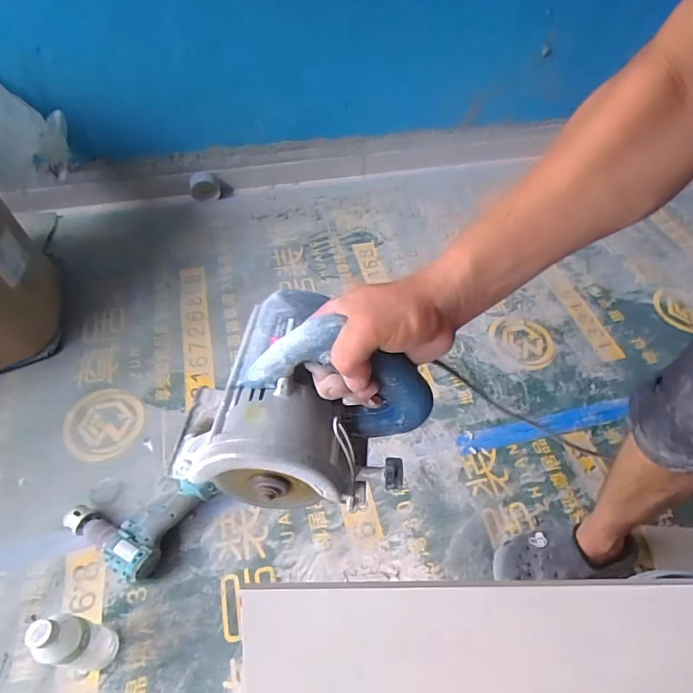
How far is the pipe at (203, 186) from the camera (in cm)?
148.1
